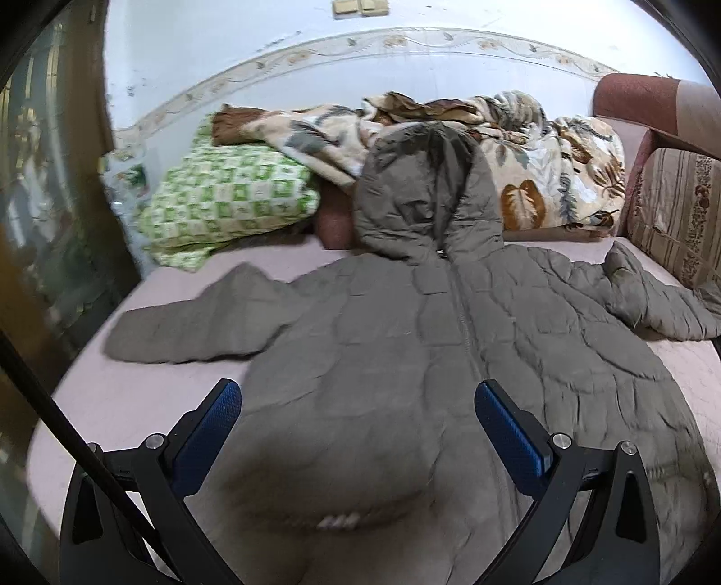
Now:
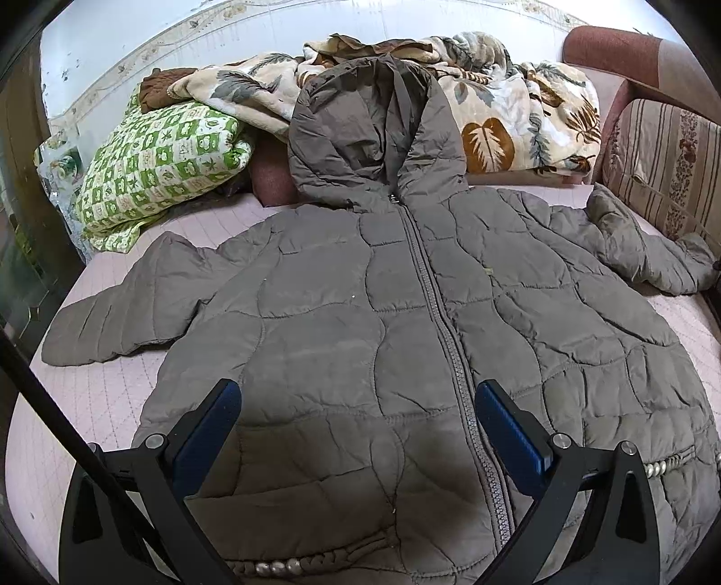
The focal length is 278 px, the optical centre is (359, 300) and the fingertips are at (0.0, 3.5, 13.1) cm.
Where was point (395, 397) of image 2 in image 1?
[436, 405]
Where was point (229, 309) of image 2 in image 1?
[309, 334]
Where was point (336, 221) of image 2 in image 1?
[394, 271]
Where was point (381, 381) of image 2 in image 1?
[427, 394]
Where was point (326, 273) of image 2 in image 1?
[387, 313]
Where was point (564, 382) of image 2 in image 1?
[562, 404]
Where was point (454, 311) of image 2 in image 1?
[483, 349]
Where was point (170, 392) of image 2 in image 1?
[258, 393]
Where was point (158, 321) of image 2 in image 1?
[245, 337]
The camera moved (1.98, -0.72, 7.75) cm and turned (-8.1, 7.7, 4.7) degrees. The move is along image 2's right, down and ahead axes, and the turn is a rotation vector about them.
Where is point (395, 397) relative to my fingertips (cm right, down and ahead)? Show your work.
Match in image 1: (436, 405)
Lens distortion: too large to triangulate
Depth ≈ 16.8 cm
Right of the camera ≈ 2.3 cm
Down from the camera ≈ 6.2 cm
From the fingertips = (right, down, depth) - fingertips = (2.3, 6.2, 16.8) - (0.0, 3.5, 13.1) = (2.3, 2.7, 3.7) cm
Between the fingers? no
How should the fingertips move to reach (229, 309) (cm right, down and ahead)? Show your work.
Match in image 1: (309, 334)
Lens distortion: too large to triangulate
Depth ≈ 23.7 cm
Right of the camera ≈ -11.9 cm
Down from the camera ≈ 0.8 cm
From the fingertips = (right, down, depth) - fingertips = (-11.9, 0.8, 23.7) - (0.0, 3.5, 13.1) = (-11.9, -2.7, 10.6) cm
Between the fingers? no
